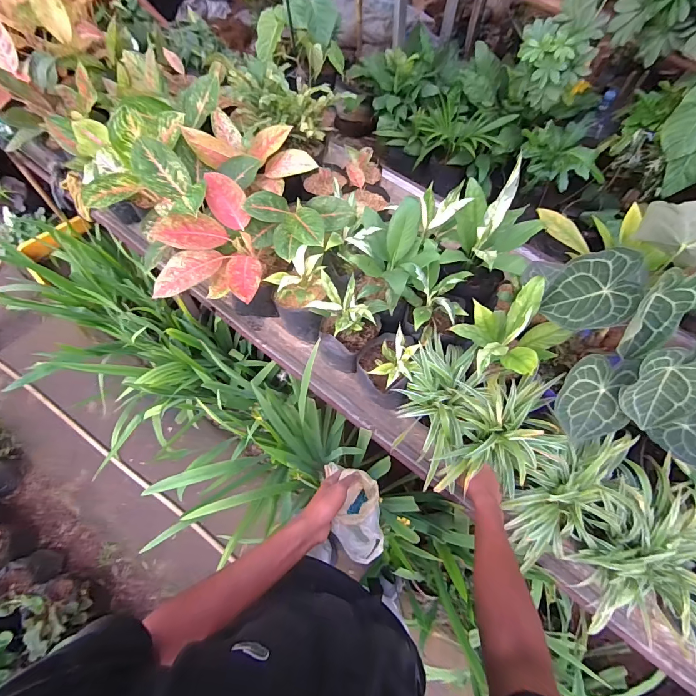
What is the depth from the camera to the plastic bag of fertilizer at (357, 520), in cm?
63.4
